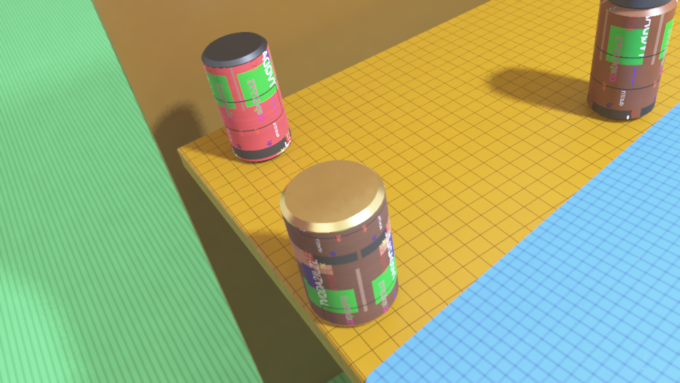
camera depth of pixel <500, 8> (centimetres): 81.1
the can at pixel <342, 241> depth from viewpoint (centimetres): 39.1
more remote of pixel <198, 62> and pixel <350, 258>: pixel <198, 62>
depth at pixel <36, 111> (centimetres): 228.1
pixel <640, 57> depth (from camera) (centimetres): 53.7
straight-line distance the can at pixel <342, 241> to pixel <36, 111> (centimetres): 224.9
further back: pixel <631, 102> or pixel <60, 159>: pixel <60, 159>
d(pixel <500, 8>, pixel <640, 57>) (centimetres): 30.7
